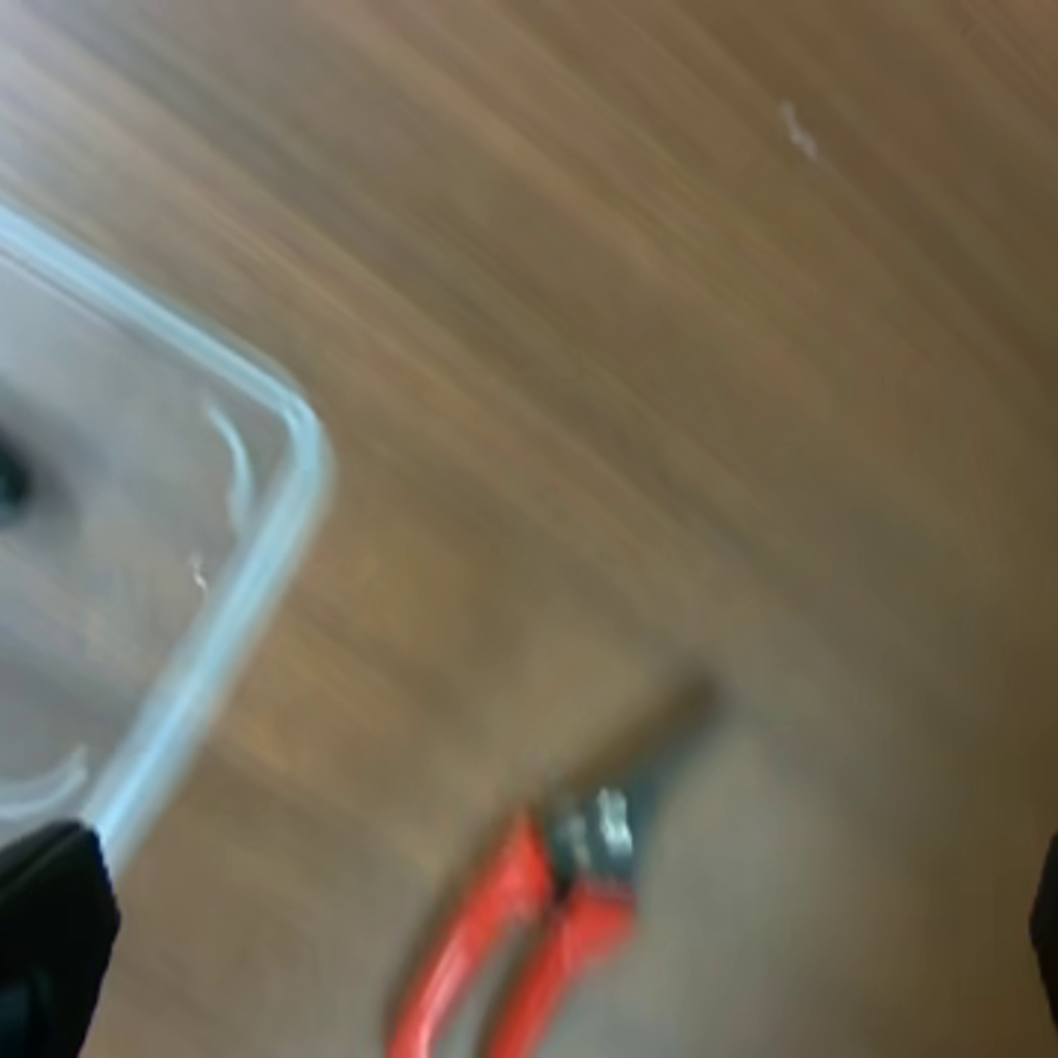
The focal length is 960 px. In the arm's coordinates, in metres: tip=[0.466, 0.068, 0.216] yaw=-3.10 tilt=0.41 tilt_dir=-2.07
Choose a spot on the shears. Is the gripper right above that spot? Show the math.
Shears: at (592, 921)
Going straight down, the gripper lands at: (430, 578)
Error right in the image: about 0.054 m
Error up in the image: about -0.121 m
Image right, in the arm's axes = (cos(yaw), sin(yaw)) = (cos(-3.10), sin(-3.10)) = (-0.999, -0.042)
Image up, in the arm's axes = (-sin(yaw), cos(yaw)) = (0.042, -0.999)
Move = error right * image right + error up * image up = 0.054 * (-0.999, -0.042) + (-0.121) * (0.042, -0.999) = (-0.059, 0.119) m
Target = tip + move = (0.466, 0.068) + (-0.059, 0.119) = (0.407, 0.187) m
Length of the move = sqrt((-0.059)^2 + 0.119^2) = 0.133 m
Lined up (within 0.02 m)? 0.133 >= 0.02, so no
